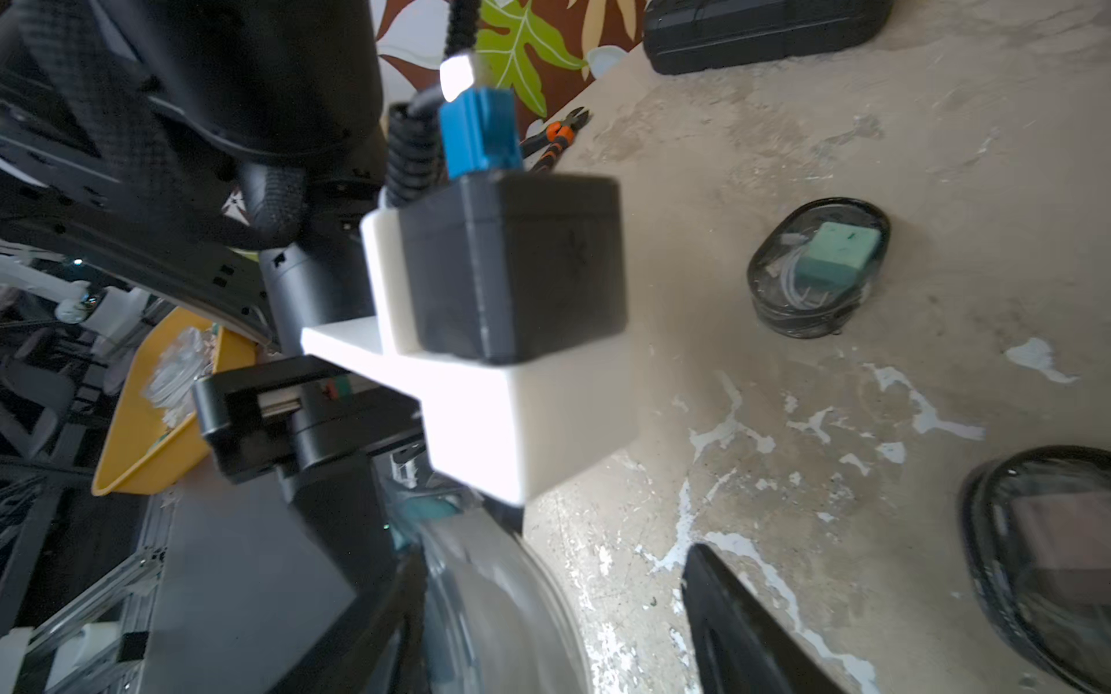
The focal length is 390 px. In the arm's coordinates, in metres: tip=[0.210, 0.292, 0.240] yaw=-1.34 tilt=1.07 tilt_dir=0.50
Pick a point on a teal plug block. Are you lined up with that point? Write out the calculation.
Teal plug block: pixel (835, 258)
Where the gripper would land if it went straight down: (693, 589)
Offset right in the image ≈ 0.141 m
Offset up in the image ≈ 0.199 m
Image right, in the arm's axes = (cos(yaw), sin(yaw)) = (cos(-1.34), sin(-1.34)) = (0.229, -0.973)
Image up, in the arm's axes = (-sin(yaw), cos(yaw)) = (0.973, 0.229)
Move = offset right × image right + offset up × image up = 0.141 × (0.229, -0.973) + 0.199 × (0.973, 0.229) = (0.226, -0.092) m
New position = tip + move = (0.210, 0.292) + (0.226, -0.092) = (0.436, 0.200) m
Length of the move = √(0.226² + (-0.092)²) = 0.244 m
Lined up (within 0.02 m)? 0.244 ≥ 0.02, so no
